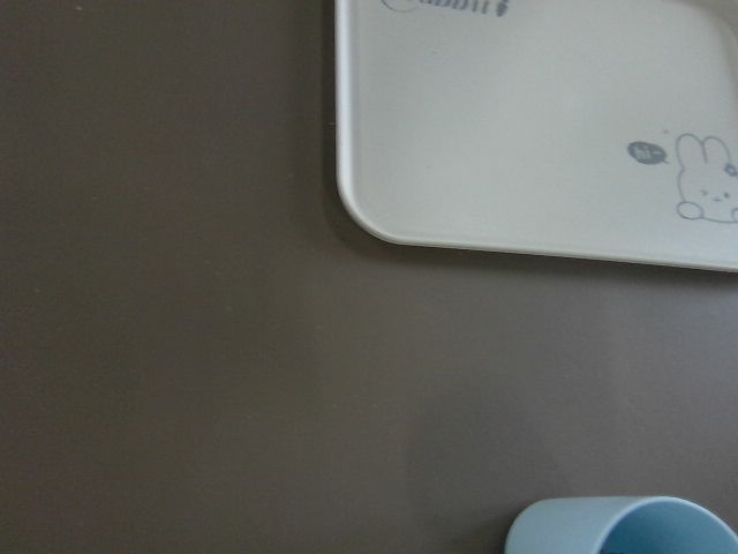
(1) What's the camera depth reading for the spot at pixel (443, 515)? A rough figure will do. Don't use digits.
Solution: Ten inches
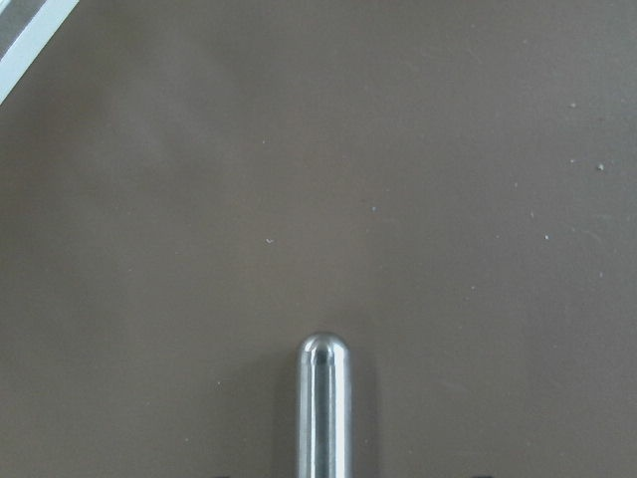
(2) What's the camera depth reading for the spot at pixel (55, 68)? A rough figure will do. Don't use digits.
Solution: Ten inches
